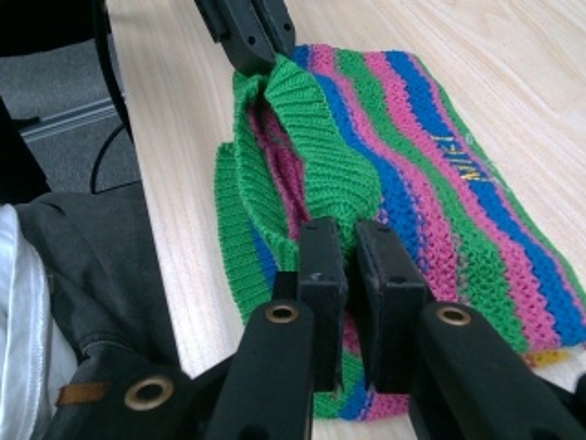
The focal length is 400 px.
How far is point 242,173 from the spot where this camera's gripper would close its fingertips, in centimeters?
4.4

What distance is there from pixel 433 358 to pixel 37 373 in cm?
24.6

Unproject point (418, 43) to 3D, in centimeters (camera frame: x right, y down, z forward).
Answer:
(8.3, -11.6, 25.9)

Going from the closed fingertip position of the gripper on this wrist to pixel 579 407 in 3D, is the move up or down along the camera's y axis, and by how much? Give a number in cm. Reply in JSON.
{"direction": "down", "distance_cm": 1.9}

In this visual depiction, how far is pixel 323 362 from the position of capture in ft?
0.246

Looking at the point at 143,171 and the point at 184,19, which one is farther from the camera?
the point at 184,19

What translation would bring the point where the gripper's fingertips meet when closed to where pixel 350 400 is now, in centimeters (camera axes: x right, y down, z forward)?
(0.8, 5.4, 2.1)

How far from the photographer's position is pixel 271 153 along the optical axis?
15.5cm

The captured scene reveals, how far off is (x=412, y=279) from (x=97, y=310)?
0.263 meters

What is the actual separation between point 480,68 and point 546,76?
0.122ft

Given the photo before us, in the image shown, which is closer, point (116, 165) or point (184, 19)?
point (184, 19)

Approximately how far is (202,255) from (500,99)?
0.188 m

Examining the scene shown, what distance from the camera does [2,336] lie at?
23.1 centimetres

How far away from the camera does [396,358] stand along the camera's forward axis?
7.4cm

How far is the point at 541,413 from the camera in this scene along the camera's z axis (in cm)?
4.7

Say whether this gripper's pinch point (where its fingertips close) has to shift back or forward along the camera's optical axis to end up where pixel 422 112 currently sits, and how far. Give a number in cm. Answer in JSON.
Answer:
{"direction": "forward", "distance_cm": 7.6}

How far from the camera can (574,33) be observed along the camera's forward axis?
24.5 centimetres

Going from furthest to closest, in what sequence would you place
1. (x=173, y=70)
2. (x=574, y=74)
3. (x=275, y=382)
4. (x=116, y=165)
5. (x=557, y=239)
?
(x=116, y=165), (x=173, y=70), (x=574, y=74), (x=557, y=239), (x=275, y=382)

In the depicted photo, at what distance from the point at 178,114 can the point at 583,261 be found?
23.2 centimetres

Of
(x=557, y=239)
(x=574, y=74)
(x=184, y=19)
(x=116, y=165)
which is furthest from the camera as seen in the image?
(x=116, y=165)

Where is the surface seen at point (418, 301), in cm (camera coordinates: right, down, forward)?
(2.3, 1.5, 7.2)

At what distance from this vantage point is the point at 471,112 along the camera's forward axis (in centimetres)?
22.3

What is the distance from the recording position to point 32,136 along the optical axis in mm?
1120

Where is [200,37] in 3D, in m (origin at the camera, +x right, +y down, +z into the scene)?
(-0.067, -0.133, 0.291)

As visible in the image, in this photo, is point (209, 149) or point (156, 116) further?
point (156, 116)

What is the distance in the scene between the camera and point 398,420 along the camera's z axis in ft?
0.475

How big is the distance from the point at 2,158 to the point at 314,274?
454mm
